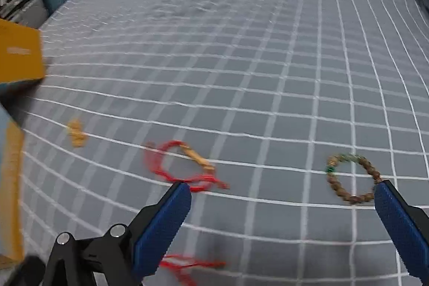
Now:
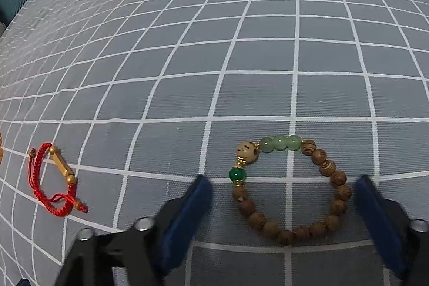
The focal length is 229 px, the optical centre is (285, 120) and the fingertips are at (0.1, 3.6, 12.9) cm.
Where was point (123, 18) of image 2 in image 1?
[219, 57]
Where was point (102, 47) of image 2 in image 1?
[207, 77]
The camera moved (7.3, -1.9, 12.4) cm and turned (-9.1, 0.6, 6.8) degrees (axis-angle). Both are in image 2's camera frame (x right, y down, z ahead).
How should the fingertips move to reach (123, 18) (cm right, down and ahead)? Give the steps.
Match in image 1: (219, 57)
Lens distortion: too large to triangulate
Depth: about 20.7 cm
Right of the camera: about -19.8 cm
Down from the camera: about -12.5 cm
From the fingertips = (right, down, depth) - fingertips = (-19.8, -12.5, 20.7) - (0.1, 3.6, 12.9) = (-19.9, -16.1, 7.8) cm
Between the fingers? no
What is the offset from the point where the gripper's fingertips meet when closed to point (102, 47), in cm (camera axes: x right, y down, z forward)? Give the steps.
Match in image 1: (207, 77)
Lens distortion: too large to triangulate
Depth: about 17.7 cm
Right of the camera: about -19.7 cm
Down from the camera: about -7.9 cm
From the fingertips = (right, down, depth) - fingertips = (-19.7, -7.9, 17.7) - (0.1, 3.6, 12.9) = (-19.8, -11.5, 4.8) cm
Between the fingers? no
